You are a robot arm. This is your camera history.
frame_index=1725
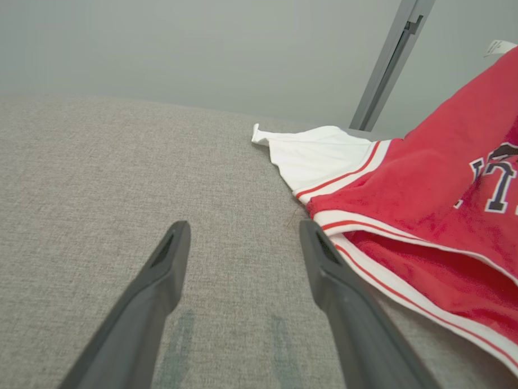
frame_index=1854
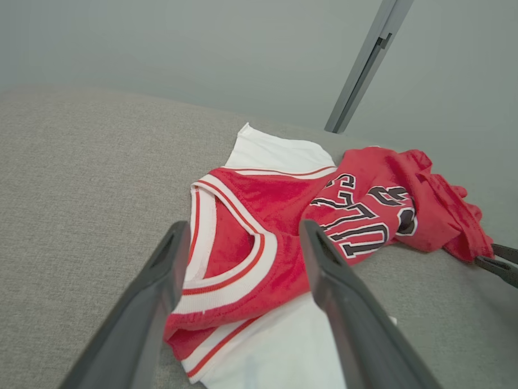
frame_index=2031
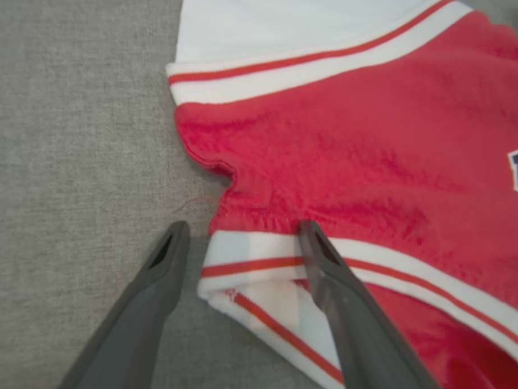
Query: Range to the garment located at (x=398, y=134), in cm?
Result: Approx. 12.6 cm.
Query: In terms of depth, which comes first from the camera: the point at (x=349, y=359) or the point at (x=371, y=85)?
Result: The point at (x=349, y=359).
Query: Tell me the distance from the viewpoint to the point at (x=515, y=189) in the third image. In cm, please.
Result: Approx. 13.8 cm.
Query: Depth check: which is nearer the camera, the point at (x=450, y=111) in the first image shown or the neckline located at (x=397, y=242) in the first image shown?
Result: The neckline located at (x=397, y=242) in the first image shown.
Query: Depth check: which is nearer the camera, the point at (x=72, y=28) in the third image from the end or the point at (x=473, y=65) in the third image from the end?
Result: The point at (x=72, y=28) in the third image from the end.
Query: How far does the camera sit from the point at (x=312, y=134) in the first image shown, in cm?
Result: Approx. 31.3 cm.
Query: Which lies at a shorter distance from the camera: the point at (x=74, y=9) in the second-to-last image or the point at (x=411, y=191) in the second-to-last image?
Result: The point at (x=411, y=191) in the second-to-last image.
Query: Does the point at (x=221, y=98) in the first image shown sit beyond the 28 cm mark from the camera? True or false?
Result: True.
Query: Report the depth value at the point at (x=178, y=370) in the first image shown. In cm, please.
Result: Approx. 11.7 cm.
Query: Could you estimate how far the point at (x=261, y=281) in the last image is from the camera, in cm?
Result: Approx. 9.9 cm.
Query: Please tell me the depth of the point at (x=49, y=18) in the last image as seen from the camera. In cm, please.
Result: Approx. 10.5 cm.
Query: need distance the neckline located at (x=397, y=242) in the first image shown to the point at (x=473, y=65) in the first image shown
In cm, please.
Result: Approx. 65.2 cm.
